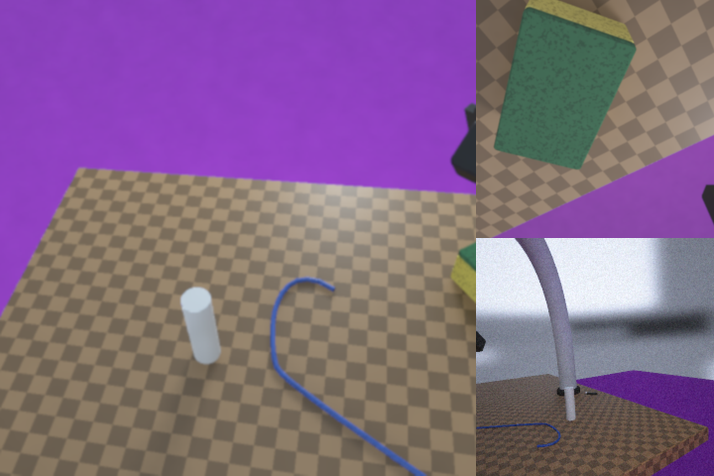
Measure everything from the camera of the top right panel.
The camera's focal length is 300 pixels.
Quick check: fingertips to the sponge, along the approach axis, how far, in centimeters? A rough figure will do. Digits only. 7
